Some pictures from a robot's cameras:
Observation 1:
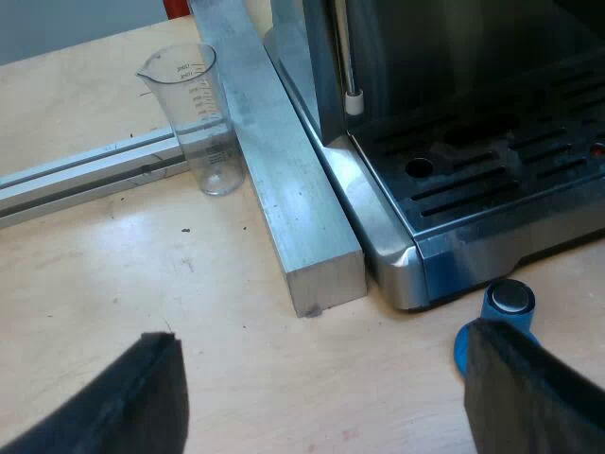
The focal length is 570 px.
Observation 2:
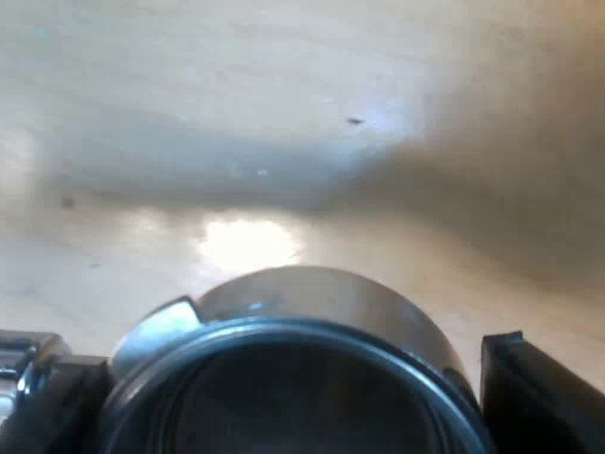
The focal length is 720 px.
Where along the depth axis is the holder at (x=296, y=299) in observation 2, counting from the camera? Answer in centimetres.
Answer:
Approximately 10.4 cm.
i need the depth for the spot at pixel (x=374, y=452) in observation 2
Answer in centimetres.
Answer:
Approximately 12.4 cm.
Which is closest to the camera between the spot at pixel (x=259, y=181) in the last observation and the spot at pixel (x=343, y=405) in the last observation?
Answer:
The spot at pixel (x=343, y=405) in the last observation.
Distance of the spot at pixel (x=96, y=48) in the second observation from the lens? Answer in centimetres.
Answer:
Approximately 22.9 cm.
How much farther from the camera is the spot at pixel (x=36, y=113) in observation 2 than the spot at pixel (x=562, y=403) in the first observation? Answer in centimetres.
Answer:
16.2 cm.
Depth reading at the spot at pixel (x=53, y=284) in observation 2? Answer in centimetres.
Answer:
Approximately 25.4 cm.
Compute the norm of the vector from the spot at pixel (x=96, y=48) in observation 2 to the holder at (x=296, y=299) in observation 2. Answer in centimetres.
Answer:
Approximately 15.5 cm.
